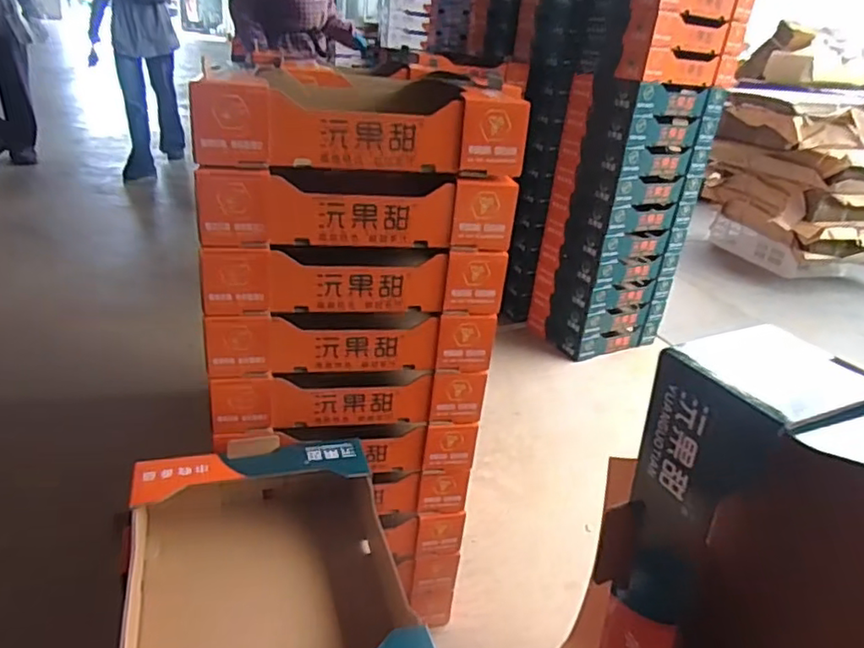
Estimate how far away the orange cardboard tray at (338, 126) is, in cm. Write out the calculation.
Edge pixels: (189, 111), (527, 124)
Actual size ≈ 46.3 cm
Size in the image = √((527 − 189)² + (124 − 111)²) = 338 px
Focal length ≈ 600 px
Depth = focal length × actual size ÷ size in the image = 600 × 46.3 ÷ 338 = 82.2 cm
